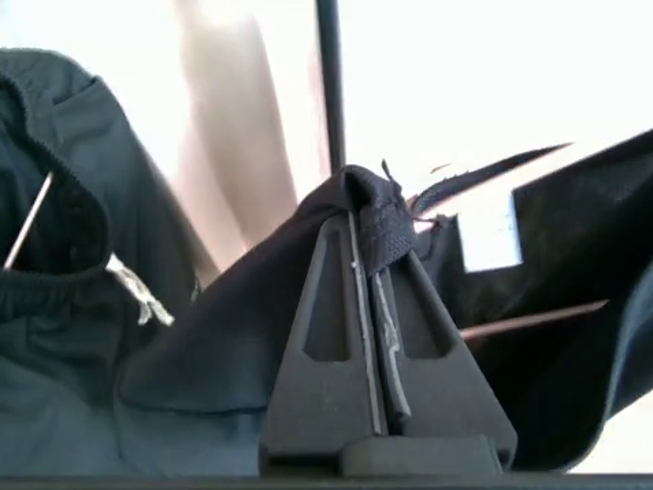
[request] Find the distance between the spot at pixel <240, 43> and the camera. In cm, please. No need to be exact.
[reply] 52
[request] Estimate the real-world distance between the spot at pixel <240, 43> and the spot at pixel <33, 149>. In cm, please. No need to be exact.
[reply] 26
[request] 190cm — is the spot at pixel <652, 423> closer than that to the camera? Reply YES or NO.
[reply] YES
